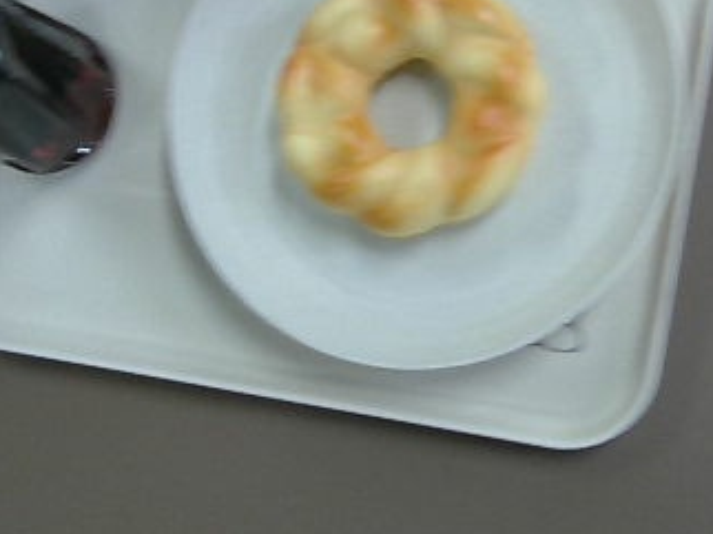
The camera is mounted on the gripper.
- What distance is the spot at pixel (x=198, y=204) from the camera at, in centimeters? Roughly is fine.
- 42 cm.
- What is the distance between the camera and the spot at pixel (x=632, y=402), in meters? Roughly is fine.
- 0.39 m.
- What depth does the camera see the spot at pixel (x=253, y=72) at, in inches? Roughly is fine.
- 17 in.
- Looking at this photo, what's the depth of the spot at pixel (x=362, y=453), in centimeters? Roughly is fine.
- 42 cm.
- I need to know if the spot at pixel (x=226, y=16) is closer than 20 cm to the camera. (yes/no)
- No.
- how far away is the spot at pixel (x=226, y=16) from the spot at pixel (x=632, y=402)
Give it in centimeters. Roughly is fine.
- 22 cm.
